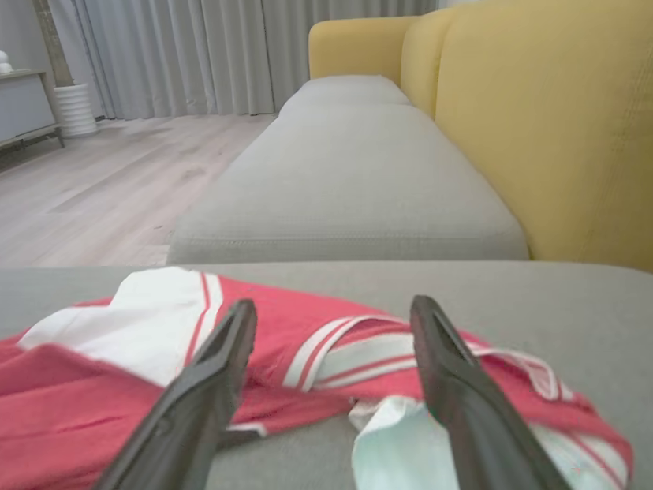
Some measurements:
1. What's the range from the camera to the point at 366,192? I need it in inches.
Looks like 25.4 inches.
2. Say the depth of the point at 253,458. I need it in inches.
The point at 253,458 sits about 8.1 inches away.
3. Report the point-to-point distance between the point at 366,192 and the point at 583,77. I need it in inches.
About 12.8 inches apart.
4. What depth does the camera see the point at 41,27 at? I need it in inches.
Roughly 112.4 inches.
